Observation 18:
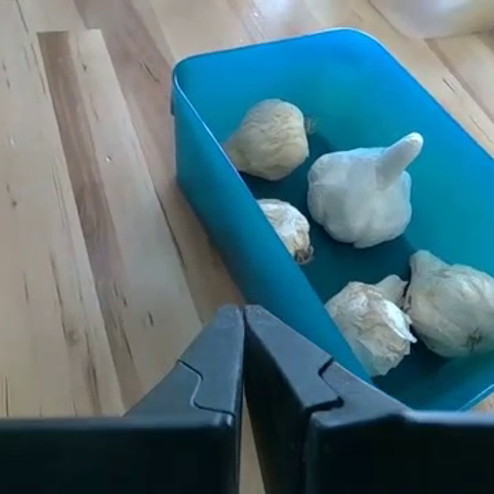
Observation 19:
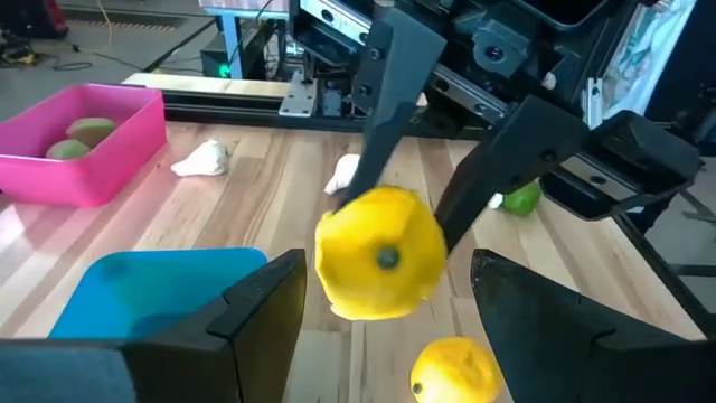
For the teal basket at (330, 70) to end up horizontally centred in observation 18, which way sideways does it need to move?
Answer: Left.
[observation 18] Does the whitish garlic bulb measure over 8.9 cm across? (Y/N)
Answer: N.
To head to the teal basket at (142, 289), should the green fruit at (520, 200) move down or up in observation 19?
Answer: Down.
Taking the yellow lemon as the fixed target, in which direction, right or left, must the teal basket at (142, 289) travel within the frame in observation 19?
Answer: Right.
